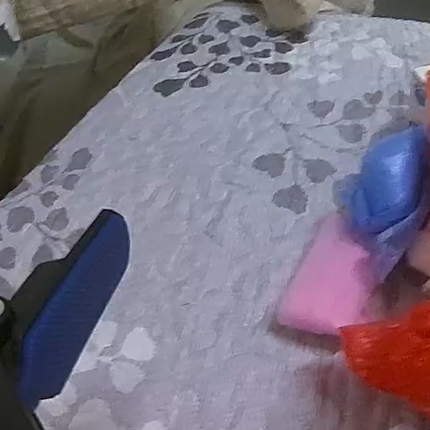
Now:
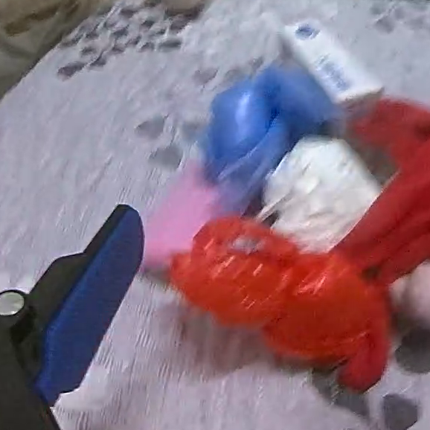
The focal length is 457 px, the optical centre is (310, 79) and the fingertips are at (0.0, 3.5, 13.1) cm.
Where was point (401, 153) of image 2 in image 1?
out of view
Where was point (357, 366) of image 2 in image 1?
out of view
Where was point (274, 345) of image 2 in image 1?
[426, 412]
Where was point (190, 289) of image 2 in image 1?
[363, 367]
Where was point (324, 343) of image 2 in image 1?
out of view
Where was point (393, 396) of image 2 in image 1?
out of view
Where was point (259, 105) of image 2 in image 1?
[414, 163]
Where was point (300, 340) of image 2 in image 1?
out of view
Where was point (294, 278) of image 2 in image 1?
out of view
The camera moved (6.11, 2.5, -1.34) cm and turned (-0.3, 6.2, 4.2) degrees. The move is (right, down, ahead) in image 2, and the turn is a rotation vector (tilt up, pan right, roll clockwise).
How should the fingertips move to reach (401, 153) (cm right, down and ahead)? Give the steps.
Match in image 1: out of view, so can't triangulate
Estimated depth ≈ 22.8 cm
Right of the camera = (x − centre x) × depth / focal length = (401 − 310) × 22.8 / 457 = 4.5 cm
Down from the camera = (y − centre y) × depth / focal length = (153 − 79) × 22.8 / 457 = 3.7 cm
Offset = (right, down, depth) − fingertips = (4.5, 3.7, 22.8) − (0.0, 3.5, 13.1) = (4.5, 0.2, 9.7) cm
Between the fingers? no
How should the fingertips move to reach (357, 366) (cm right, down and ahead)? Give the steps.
Match in image 1: out of view, so can't triangulate
Estimated depth ≈ 17.3 cm
Right of the camera ≈ 2.1 cm
Down from the camera ≈ 12.7 cm
Offset = (right, down, depth) − fingertips = (2.1, 12.7, 17.3) − (0.0, 3.5, 13.1) = (2.1, 9.2, 4.2) cm
Between the fingers? no
